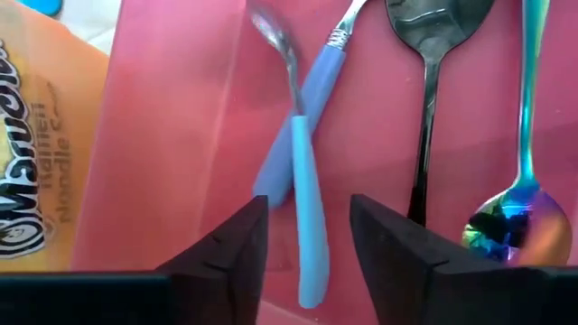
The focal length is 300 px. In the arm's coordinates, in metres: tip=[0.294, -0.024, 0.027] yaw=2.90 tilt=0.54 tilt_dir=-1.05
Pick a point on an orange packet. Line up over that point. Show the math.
Orange packet: pixel (36, 181)
Spot straight below the gripper: (342, 200)
Offset right in the picture ≈ -0.107 m
Offset up in the picture ≈ 0.011 m
Picture right, in the arm's axes = (cos(yaw), sin(yaw)) = (cos(2.90), sin(2.90)) = (-0.971, 0.239)
Picture up, in the arm's axes = (-sin(yaw), cos(yaw)) = (-0.239, -0.971)
Move = offset right * picture right + offset up * picture up = -0.107 * (-0.971, 0.239) + 0.011 * (-0.239, -0.971) = (0.101, -0.036) m
Goal = tip + move = (0.294, -0.024) + (0.101, -0.036) = (0.395, -0.060) m
Distance to move = sqrt(0.101^2 + (-0.036)^2) = 0.107 m
Lined up to begin with (within 0.02 m)? 0.107 >= 0.02, so no
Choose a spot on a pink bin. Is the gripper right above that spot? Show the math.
Pink bin: pixel (181, 118)
Spot straight below the gripper: (342, 200)
Offset right in the picture ≈ -0.100 m
Offset up in the picture ≈ 0.047 m
Picture right, in the arm's axes = (cos(yaw), sin(yaw)) = (cos(2.90), sin(2.90)) = (-0.971, 0.239)
Picture up, in the arm's axes = (-sin(yaw), cos(yaw)) = (-0.239, -0.971)
Move = offset right * picture right + offset up * picture up = -0.100 * (-0.971, 0.239) + 0.047 * (-0.239, -0.971) = (0.086, -0.070) m
Goal = tip + move = (0.294, -0.024) + (0.086, -0.070) = (0.380, -0.094) m
Distance to move = sqrt(0.086^2 + (-0.070)^2) = 0.111 m
Lined up (within 0.02 m)? 0.111 >= 0.02, so no
